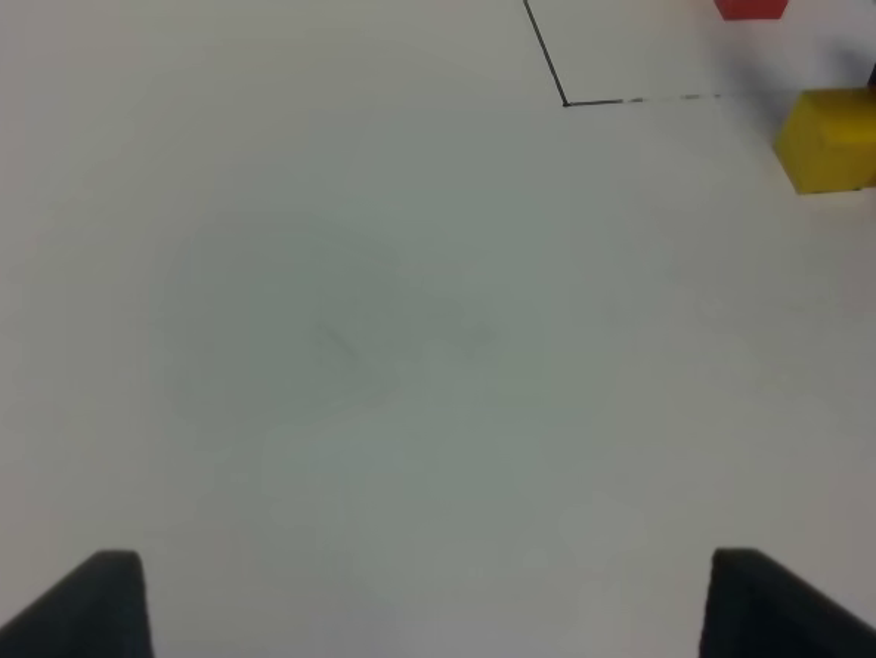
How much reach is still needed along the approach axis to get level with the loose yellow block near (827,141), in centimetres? About 36.8 cm, forward only.
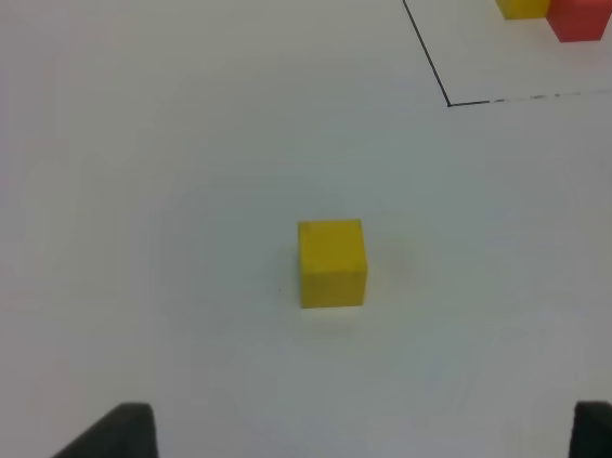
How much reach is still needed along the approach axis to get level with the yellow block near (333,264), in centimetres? About 24.9 cm, forward only.
